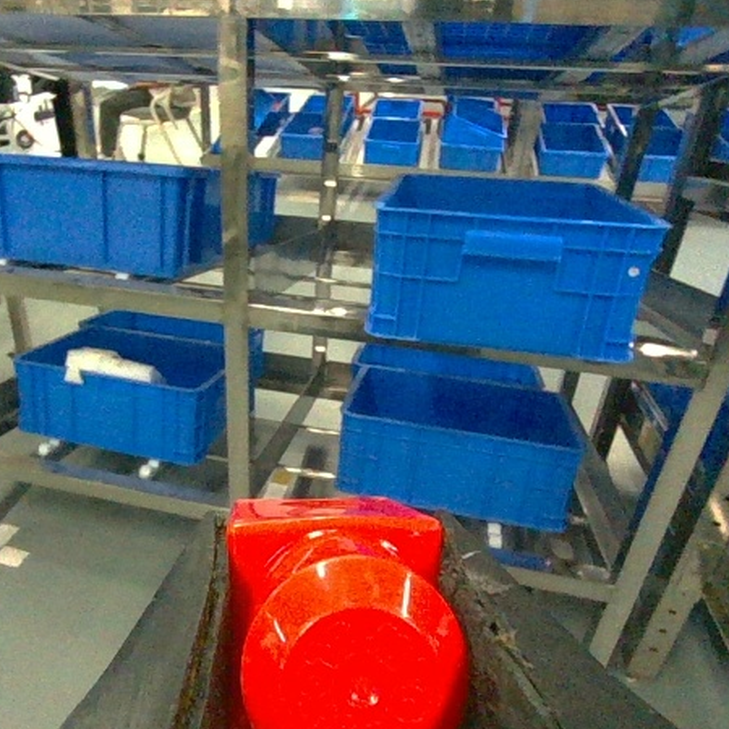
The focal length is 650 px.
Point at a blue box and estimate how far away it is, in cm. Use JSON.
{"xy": [490, 263], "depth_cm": 75.6}
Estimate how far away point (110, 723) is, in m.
0.063
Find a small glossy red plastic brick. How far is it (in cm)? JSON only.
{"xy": [349, 673], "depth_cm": 7.0}
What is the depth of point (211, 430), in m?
1.346
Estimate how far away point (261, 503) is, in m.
0.100
